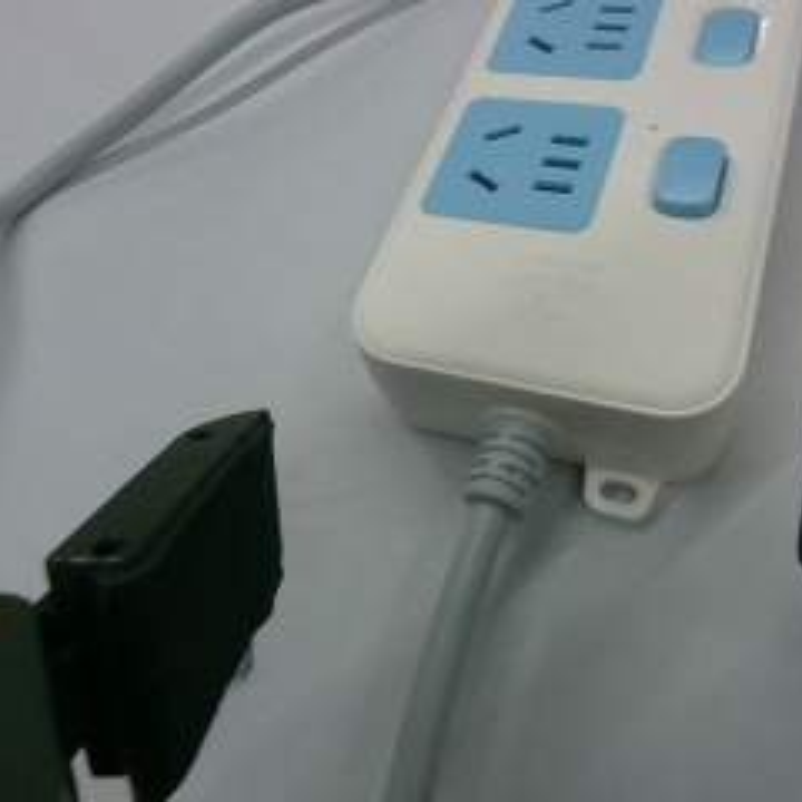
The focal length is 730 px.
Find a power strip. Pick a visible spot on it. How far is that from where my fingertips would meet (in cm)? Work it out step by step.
Where the fingertips would meet: at (546, 449), depth ≈ 11.4 cm
Power strip: at (559, 292), depth ≈ 12.8 cm
Forward = object depth - fingertip depth = 12.8 - 11.4 = 1.4 cm
Right of the fingertips ≈ 0.4 cm
Down from the fingertips ≈ -2.7 cm
Straight-line distance = √(forward² + right² + down²) = √(1.4² + 0.4² + (-2.7)²) = 3.1 cm
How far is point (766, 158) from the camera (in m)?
0.136
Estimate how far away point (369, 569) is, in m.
0.140
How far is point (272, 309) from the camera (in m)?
0.177
